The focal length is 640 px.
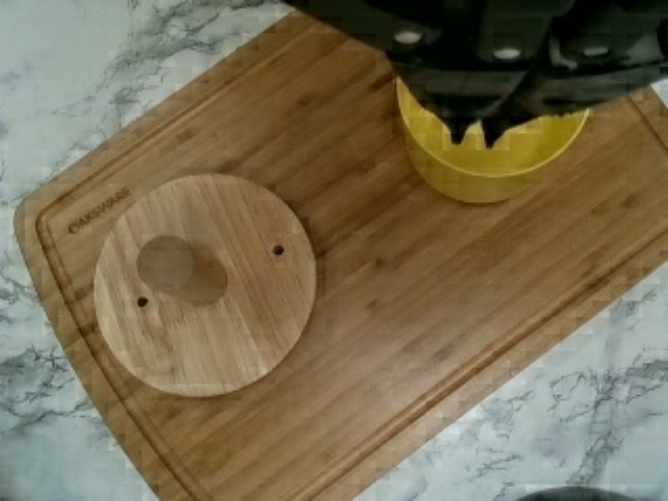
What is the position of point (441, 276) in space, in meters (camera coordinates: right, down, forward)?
(0.071, 0.017, 0.424)

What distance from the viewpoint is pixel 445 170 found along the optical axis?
38.2cm

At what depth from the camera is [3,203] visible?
48.4 cm

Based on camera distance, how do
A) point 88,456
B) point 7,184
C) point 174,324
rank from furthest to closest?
point 7,184 → point 88,456 → point 174,324

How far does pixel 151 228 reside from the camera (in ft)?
1.386

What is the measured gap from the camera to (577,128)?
0.361 m

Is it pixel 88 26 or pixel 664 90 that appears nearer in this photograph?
pixel 664 90

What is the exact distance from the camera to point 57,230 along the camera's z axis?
461 mm

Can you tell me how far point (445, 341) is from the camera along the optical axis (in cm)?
41.7

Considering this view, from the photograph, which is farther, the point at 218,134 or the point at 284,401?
the point at 218,134

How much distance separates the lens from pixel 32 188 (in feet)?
1.586

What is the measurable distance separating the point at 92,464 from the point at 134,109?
0.252 metres

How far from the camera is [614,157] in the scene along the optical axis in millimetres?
431

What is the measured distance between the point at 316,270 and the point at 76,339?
16.8 centimetres

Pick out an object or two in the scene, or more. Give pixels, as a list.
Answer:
- yellow mug (487, 157)

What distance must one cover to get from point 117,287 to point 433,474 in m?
0.236

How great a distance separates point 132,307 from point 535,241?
10.43 inches

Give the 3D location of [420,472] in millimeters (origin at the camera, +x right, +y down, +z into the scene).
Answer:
(56, 144, 418)
